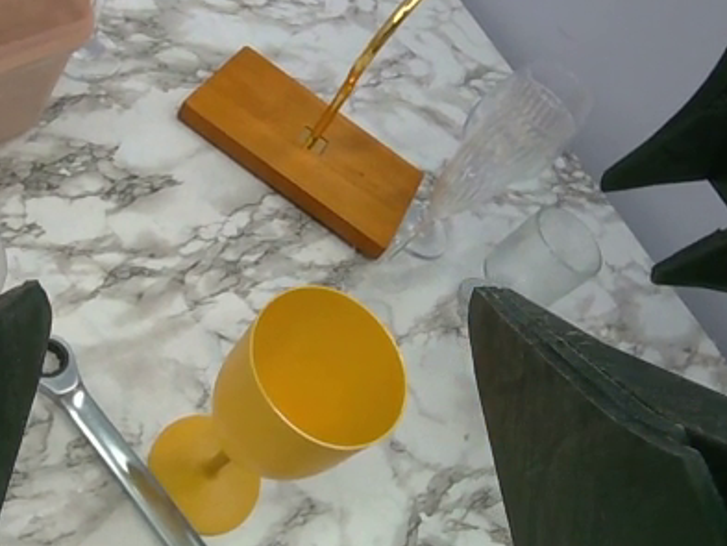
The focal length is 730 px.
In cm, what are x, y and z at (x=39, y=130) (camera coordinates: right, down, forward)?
(-24.4, -10.7, 52.0)

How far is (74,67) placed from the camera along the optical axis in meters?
0.570

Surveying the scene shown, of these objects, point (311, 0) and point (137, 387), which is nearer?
point (137, 387)

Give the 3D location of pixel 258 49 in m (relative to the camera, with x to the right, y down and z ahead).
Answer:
(-0.106, -0.226, 0.710)

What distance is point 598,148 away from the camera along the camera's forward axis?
0.934m

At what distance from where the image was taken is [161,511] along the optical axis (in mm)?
425

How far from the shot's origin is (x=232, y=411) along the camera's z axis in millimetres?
341

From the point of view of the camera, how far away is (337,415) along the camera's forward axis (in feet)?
1.264

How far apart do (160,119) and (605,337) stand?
19.11 inches

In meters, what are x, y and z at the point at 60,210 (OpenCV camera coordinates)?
(-0.216, -0.044, 0.497)

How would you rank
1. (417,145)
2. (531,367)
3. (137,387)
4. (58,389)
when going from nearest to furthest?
1. (531,367)
2. (58,389)
3. (137,387)
4. (417,145)

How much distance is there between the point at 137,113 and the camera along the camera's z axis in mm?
580

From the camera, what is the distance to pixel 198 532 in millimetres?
436

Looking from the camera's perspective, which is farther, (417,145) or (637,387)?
(417,145)

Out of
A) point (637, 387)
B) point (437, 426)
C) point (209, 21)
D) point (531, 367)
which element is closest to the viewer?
point (637, 387)

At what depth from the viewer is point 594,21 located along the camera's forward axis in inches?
35.51

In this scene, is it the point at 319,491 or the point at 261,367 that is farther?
the point at 319,491

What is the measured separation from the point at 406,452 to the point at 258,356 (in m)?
0.210

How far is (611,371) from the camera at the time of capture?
100 mm

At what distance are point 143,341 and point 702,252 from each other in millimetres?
353

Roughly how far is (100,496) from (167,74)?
369mm

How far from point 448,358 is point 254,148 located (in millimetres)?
240

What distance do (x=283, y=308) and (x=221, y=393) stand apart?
5.1 centimetres
